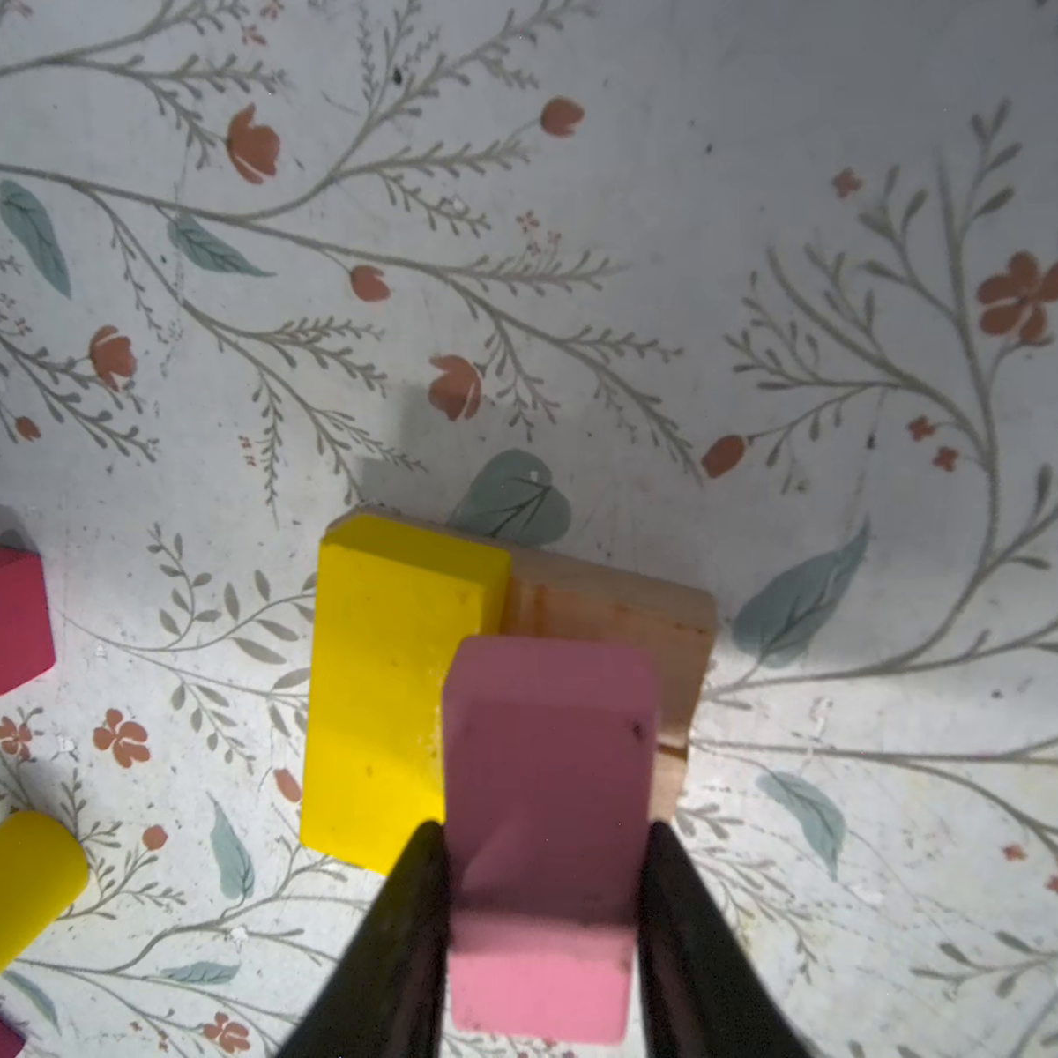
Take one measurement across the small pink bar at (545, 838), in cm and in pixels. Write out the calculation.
Actual span ≈ 2.8 cm
Opposite edges: (446, 833), (645, 845)
Span in the image = √((645 - 446)² + (845 - 833)²) = 199 px
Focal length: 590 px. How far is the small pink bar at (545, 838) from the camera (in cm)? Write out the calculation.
Distance from the camera = focal length × actual span / span in the image = 590 × 2.8 / 199 = 8.3 cm
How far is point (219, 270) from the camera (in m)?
0.119
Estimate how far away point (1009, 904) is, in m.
0.122
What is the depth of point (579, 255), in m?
0.106
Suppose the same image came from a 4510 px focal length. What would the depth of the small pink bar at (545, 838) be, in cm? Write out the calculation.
Distance from the camera = focal length × actual span / span in the image = 4510 × 2.8 / 199 = 63.5 cm
